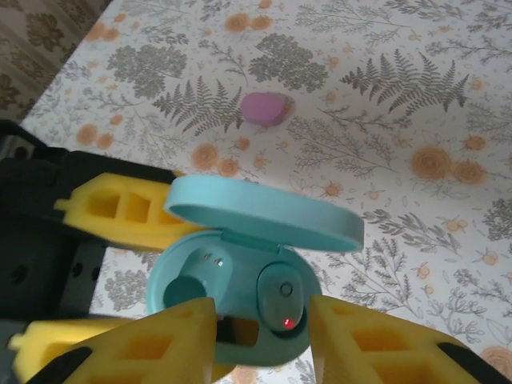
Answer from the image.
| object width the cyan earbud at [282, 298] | 1.6 centimeters. |
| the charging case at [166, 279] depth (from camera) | 9.7 centimeters. |
